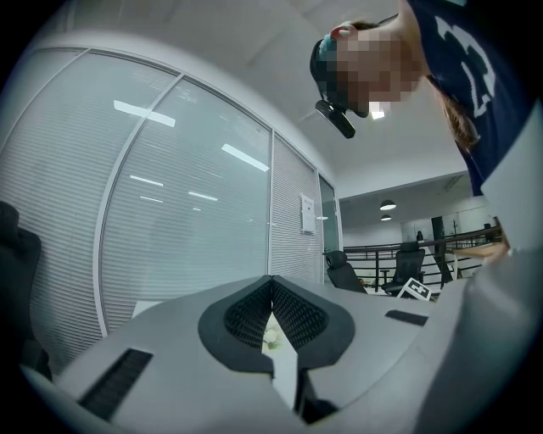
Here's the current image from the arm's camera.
Let me know the depth of the spot at pixel (224, 270). Reply in plain English. Approximately 756mm.
Guess how far the spot at pixel (263, 169) is from the lens. Reply in plain English. Close to 1143mm.
How much distance lies between the spot at pixel (224, 270) and the spot at pixel (366, 191), point to point? Reply in plain English. Roughly 2965mm in a straight line.
Nearer to camera: the spot at pixel (306, 187), or the spot at pixel (175, 127)? Reply in plain English. Going with the spot at pixel (175, 127).
I want to know how far the spot at pixel (263, 169) is from the spot at pixel (175, 127). Reply in plain English. Around 774mm, point to point.
Find the distance between the spot at pixel (249, 136) and the camera. Reply in plain English. The depth is 1076mm.
